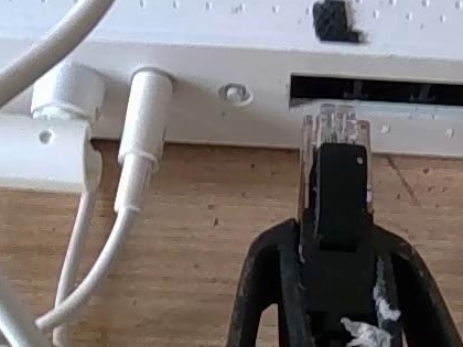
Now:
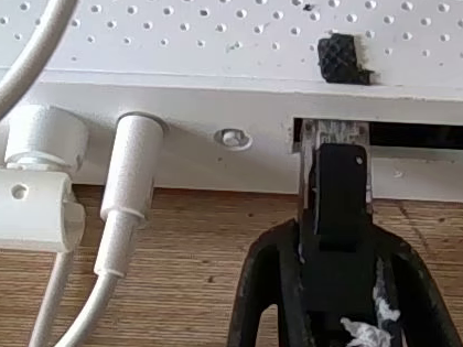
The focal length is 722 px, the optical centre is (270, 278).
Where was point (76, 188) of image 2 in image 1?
[94, 141]
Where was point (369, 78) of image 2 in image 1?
[358, 38]
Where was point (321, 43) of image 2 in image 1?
[315, 6]
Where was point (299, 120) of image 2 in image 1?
[295, 78]
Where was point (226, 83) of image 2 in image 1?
[232, 40]
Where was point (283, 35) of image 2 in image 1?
out of view
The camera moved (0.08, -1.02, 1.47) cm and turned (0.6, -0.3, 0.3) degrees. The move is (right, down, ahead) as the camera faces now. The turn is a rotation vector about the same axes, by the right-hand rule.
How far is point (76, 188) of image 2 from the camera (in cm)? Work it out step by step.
Same point in image 1: (94, 141)
Lens distortion: small
With the camera's turn undone = (94, 141) rotated by (-0.6, 0.3, -0.3) degrees = (98, 150)
Disparity in y = 150 - 188 = -38 px
Pixels from centre = 150 - 278 = -128 px
Depth = (focal length · move down - pixels from centre · move ahead) / disparity = (722 · (-1.02) - (-128) · 1.47) / (-38) = (-736.44 - (-188.16)) / (-38) = -548.28 / (-38) = 14.4 cm
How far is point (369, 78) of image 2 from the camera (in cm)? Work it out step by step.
Same point in image 1: (358, 38)
Lens distortion: small
With the camera's turn undone = (358, 38) rotated by (-0.6, 0.3, -0.3) degrees = (360, 46)
Disparity in y = 46 - 78 = -32 px
Pixels from centre = 46 - 278 = -232 px
Depth = (focal length · move down - pixels from centre · move ahead) / disparity = (722 · (-1.02) - (-232) · 1.47) / (-32) = (-736.44 - (-341.04)) / (-32) = -395.4 / (-32) = 12.4 cm
